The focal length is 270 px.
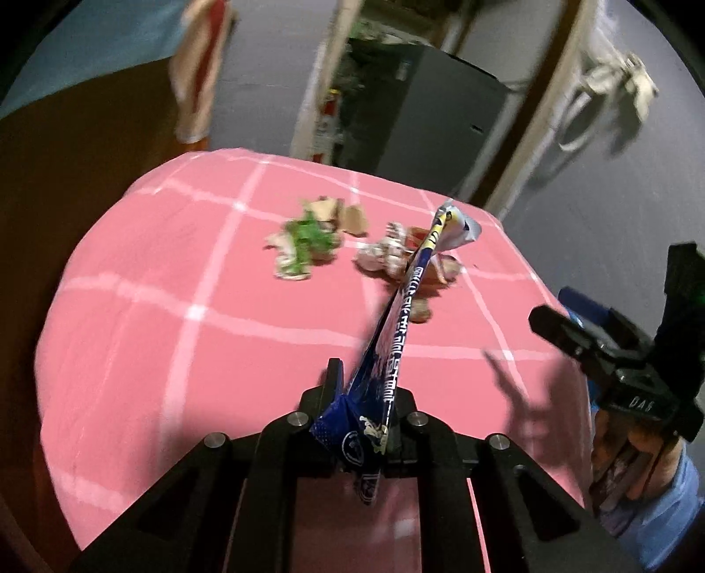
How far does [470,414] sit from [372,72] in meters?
1.51

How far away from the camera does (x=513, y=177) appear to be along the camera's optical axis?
2.550 feet

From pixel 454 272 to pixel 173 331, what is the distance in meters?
0.21

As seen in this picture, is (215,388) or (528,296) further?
(528,296)

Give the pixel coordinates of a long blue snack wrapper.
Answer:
(398, 318)

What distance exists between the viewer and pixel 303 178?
264 millimetres

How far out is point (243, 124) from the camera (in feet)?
1.65

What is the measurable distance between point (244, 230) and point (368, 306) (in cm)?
10.3

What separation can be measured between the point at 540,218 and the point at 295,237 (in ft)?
3.27

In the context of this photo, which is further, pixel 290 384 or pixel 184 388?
pixel 290 384

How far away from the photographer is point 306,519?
83mm

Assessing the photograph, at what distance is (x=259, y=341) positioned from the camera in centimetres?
13.1

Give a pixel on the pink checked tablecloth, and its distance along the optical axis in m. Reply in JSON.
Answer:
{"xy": [176, 352], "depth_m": 0.106}

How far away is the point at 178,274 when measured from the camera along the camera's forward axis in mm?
130

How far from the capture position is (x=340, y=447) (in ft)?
0.22

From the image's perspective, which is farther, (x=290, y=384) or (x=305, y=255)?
(x=305, y=255)

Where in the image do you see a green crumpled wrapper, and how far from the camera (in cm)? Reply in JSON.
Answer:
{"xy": [304, 243], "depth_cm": 17.2}

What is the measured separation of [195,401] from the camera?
3.87 inches

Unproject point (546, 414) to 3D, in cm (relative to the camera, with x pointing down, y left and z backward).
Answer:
(9.0, -14.8, -15.5)

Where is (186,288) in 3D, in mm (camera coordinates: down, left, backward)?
(-5, 93, -128)
